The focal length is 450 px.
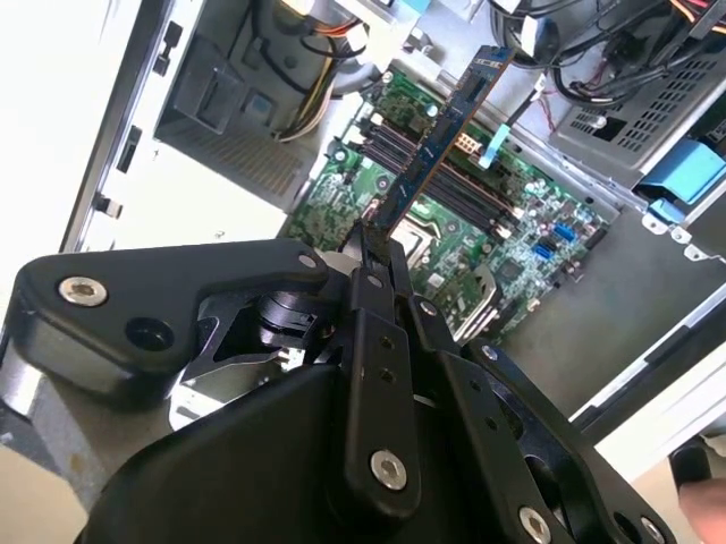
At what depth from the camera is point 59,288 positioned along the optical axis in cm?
6.7

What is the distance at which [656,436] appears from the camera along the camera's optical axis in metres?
0.538

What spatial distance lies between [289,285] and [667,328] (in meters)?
0.282

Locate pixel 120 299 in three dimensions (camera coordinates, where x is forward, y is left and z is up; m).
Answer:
(0.071, 0.038, -0.005)

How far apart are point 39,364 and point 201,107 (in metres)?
0.196

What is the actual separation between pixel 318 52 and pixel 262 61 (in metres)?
0.047

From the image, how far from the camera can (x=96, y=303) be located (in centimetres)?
6.8

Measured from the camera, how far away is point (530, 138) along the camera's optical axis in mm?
385

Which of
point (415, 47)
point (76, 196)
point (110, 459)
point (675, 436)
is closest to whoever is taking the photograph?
point (110, 459)

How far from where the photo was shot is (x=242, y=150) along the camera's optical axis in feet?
0.970

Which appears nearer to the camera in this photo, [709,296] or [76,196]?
[76,196]

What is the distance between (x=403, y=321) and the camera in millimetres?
123

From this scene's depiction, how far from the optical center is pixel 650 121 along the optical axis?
0.870ft

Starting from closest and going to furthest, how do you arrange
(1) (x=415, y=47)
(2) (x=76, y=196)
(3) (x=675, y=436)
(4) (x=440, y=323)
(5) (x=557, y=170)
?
(4) (x=440, y=323)
(2) (x=76, y=196)
(1) (x=415, y=47)
(5) (x=557, y=170)
(3) (x=675, y=436)

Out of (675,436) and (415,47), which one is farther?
(675,436)

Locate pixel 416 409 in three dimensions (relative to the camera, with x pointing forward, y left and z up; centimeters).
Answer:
(8.9, -1.1, -2.8)

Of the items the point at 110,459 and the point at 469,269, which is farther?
the point at 469,269

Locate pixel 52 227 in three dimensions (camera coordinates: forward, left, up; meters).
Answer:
(0.250, 0.174, 0.025)

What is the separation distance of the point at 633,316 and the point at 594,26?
21.8cm

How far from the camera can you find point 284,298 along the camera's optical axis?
4.16 inches

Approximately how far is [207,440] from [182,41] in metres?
0.206

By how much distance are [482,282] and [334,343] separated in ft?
0.986

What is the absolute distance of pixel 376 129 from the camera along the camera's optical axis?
35.6 cm
